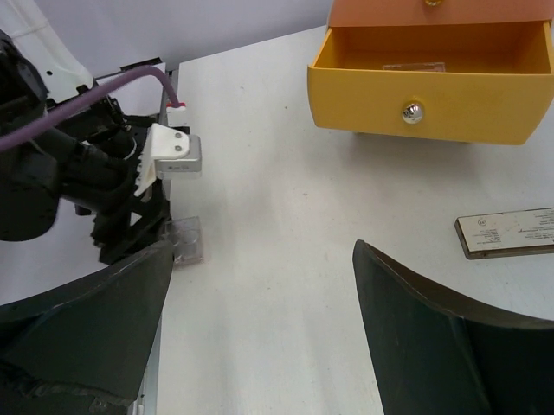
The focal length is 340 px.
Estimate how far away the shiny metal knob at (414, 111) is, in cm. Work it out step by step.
Real size ≈ 2.0 cm
Edges: (403, 116), (423, 109)
Apparent size = √((423 - 403)² + (116 - 109)²) = 21 px
Depth = focal length · real size / apparent size = 340 · 2.0 / 21 = 32.4 cm
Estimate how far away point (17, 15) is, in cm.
38.5
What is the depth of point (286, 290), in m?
0.397
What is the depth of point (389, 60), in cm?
41.7
